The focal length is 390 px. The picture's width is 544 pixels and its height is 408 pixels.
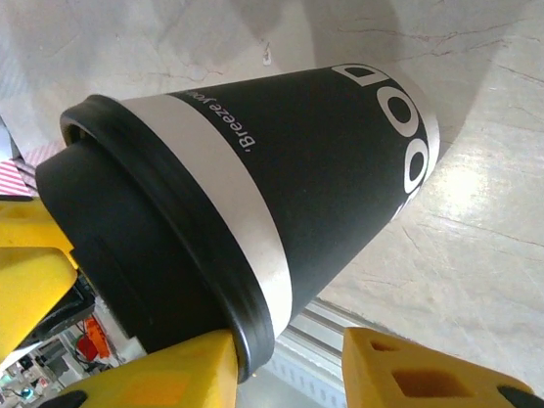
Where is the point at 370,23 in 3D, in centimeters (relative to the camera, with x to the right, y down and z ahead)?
(4.0, -7.3, 15.4)

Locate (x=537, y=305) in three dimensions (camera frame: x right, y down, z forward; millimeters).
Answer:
(118, 45, 166)

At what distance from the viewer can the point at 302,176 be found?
0.10 m

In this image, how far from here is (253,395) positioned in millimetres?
448

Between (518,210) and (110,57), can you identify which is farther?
(110,57)

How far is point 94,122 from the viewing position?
86 mm

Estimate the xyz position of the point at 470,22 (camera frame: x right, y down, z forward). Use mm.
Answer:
(69, -63, 131)

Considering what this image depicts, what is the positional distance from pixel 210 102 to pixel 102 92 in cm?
27.0

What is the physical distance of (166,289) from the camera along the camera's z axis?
80mm

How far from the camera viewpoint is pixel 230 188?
8.5 cm

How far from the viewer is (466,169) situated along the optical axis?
0.16 m

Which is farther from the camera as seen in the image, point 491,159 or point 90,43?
point 90,43

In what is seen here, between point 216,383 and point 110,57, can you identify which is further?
point 110,57

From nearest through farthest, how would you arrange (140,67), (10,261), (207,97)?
(207,97), (10,261), (140,67)

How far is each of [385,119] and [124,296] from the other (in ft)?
0.31

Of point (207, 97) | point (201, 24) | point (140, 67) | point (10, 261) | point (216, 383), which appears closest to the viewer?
point (216, 383)

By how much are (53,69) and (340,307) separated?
1.104ft

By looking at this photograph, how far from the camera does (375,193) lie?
117 mm

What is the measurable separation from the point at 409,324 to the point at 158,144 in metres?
0.20

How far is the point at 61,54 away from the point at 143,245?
0.33 m

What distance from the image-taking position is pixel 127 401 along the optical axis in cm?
6.3

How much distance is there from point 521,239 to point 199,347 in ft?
0.47

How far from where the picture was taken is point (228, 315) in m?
0.08
